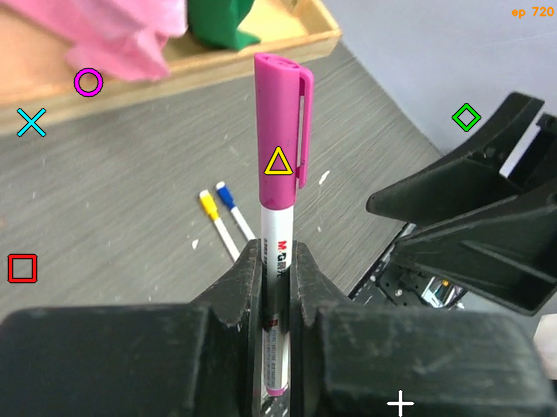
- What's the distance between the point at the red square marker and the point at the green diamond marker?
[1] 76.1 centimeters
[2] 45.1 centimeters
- 1
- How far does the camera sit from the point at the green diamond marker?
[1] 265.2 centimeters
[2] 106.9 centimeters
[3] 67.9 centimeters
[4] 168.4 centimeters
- 3
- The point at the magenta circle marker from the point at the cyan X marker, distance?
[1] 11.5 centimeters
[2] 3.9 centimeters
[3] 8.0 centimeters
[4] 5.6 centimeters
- 3
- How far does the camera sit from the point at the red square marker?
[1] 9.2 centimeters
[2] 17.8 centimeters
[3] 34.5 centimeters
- 3
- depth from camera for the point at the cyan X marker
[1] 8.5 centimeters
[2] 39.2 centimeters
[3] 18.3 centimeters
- 2
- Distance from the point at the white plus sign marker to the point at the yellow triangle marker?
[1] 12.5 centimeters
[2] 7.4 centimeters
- 2
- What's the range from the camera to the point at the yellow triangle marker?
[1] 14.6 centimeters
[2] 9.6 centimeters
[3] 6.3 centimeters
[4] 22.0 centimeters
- 2
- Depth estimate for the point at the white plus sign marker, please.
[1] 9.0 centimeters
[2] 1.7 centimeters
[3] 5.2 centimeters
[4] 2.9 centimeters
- 4
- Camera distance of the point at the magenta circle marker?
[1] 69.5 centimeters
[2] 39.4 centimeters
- 2
